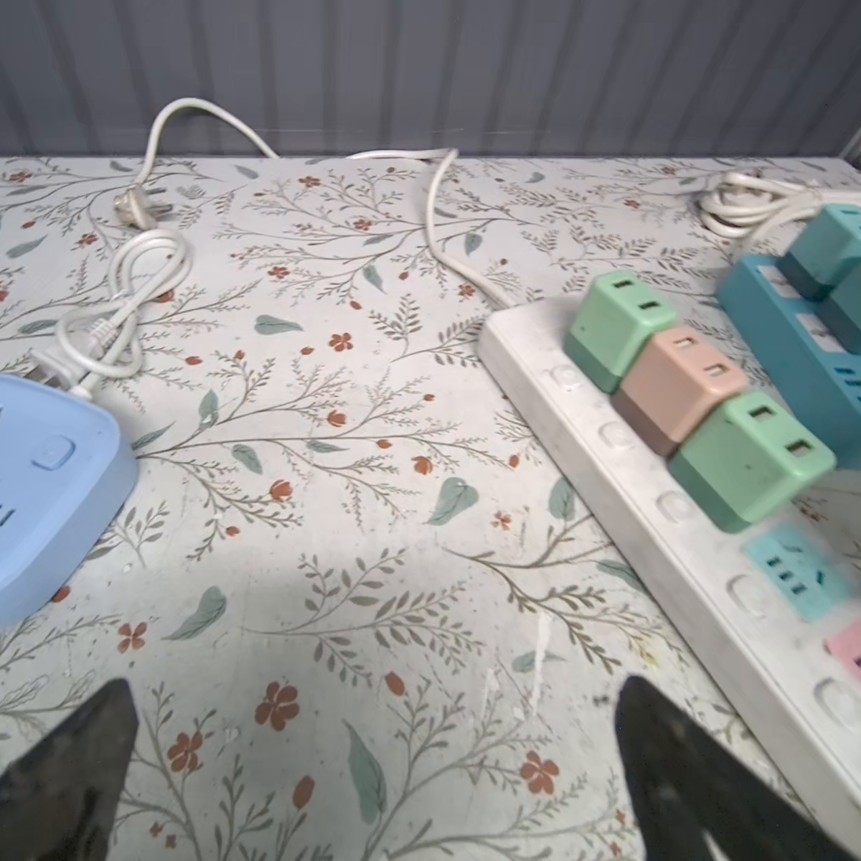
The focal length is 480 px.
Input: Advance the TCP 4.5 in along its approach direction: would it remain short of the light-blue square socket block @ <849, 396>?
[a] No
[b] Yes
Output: [b] Yes
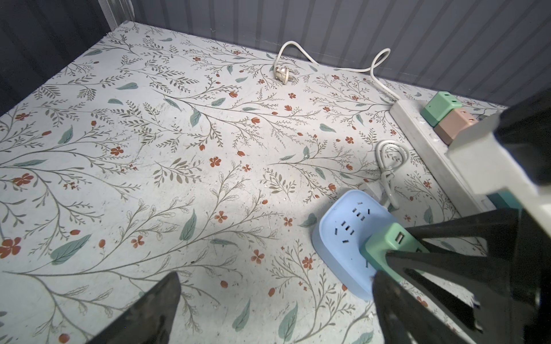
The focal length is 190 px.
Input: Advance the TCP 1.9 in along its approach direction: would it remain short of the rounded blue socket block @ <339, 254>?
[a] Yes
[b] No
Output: [a] Yes
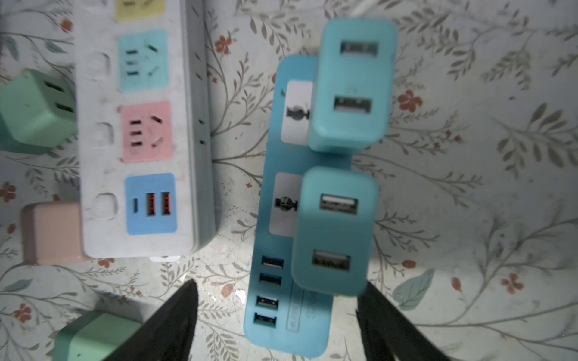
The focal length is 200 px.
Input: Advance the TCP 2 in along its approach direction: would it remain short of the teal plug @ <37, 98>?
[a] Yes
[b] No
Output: [a] Yes
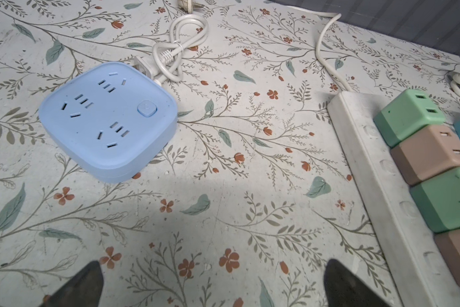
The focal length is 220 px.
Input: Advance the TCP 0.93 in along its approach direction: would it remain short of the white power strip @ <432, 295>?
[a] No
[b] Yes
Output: [b] Yes
